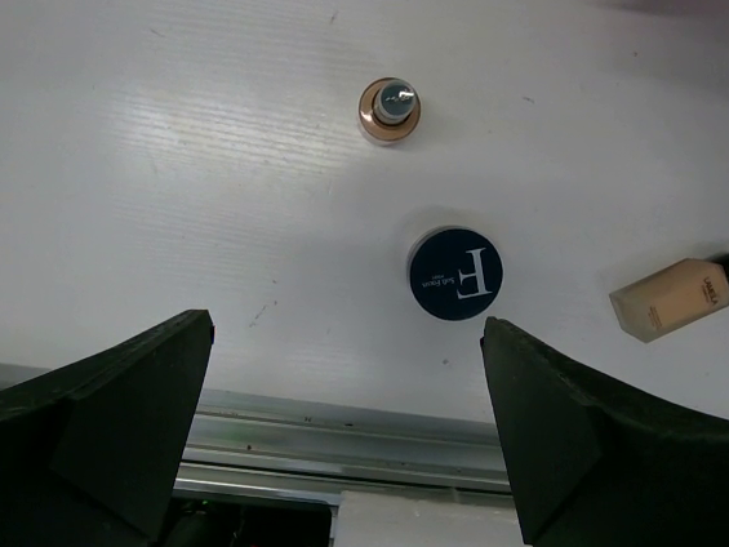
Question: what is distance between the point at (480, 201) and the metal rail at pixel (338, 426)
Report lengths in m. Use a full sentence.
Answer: Measured point to point, the point at (480, 201) and the metal rail at pixel (338, 426) are 0.199 m apart.

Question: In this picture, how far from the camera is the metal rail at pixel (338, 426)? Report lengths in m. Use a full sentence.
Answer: Seen from the camera, the metal rail at pixel (338, 426) lies at a depth of 0.391 m.

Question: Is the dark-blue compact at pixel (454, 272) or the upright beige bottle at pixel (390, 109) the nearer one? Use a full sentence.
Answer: From the camera's viewpoint, the closer of the dark-blue compact at pixel (454, 272) and the upright beige bottle at pixel (390, 109) is the upright beige bottle.

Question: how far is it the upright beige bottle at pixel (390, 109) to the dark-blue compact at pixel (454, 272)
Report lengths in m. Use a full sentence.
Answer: The real-world distance between the upright beige bottle at pixel (390, 109) and the dark-blue compact at pixel (454, 272) is approximately 0.126 m.

